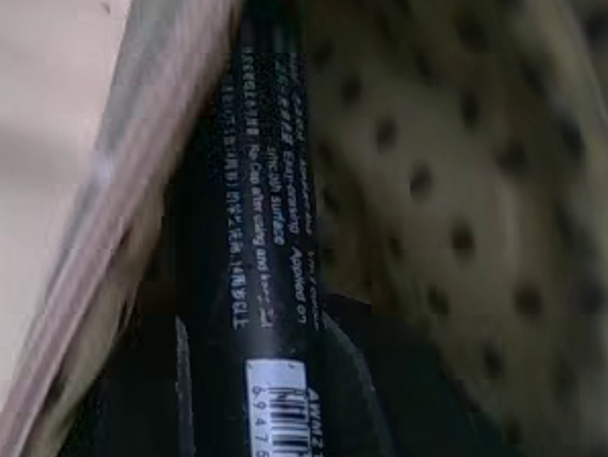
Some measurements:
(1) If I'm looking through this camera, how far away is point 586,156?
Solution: 8.2 centimetres.
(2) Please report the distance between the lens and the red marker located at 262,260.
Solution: 8.1 centimetres.
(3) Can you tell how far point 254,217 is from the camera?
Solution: 8.3 centimetres.
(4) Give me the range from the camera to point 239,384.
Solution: 7.6 centimetres.
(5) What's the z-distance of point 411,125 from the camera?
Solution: 9.7 centimetres.
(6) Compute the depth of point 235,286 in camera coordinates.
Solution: 7.9 centimetres.
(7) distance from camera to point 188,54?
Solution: 7.5 centimetres.
